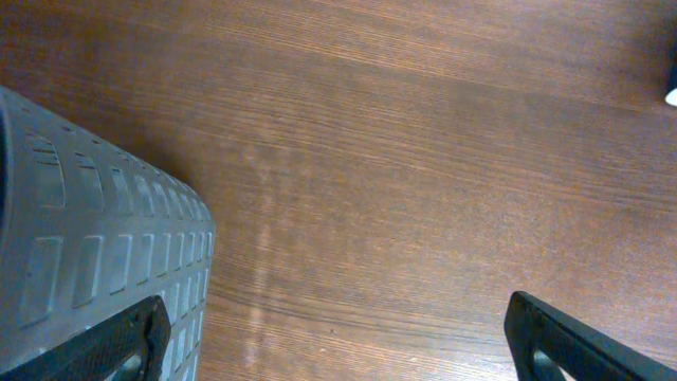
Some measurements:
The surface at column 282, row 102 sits 0.363 m from the camera.
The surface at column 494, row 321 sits 0.337 m from the camera.
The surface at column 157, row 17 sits 0.375 m from the camera.
